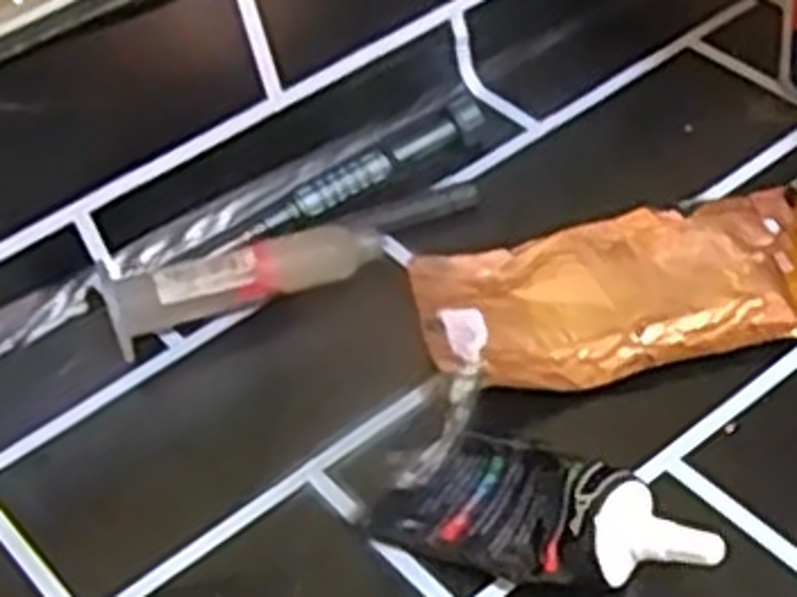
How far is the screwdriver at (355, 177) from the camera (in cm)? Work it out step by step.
Opposite edges: (221, 244), (488, 118)
Real size across the line of sight ≈ 10.1 cm
Size in pixels = sqrt((488 - 221)^2 + (244 - 118)^2) = 295 px
Focal length ≈ 1300 px
Distance = focal length * real size / size in pixels = 1300 * 10.1 / 295 = 44.5 cm
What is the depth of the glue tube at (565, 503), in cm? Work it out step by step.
Opposite edges: (392, 478), (717, 566)
Real size across the line of sight ≈ 9.0 cm
Size in pixels = sqrt((717 - 392)^2 + (566 - 478)^2) = 337 px
Distance = focal length * real size / size in pixels = 1300 * 9.0 / 337 = 34.7 cm
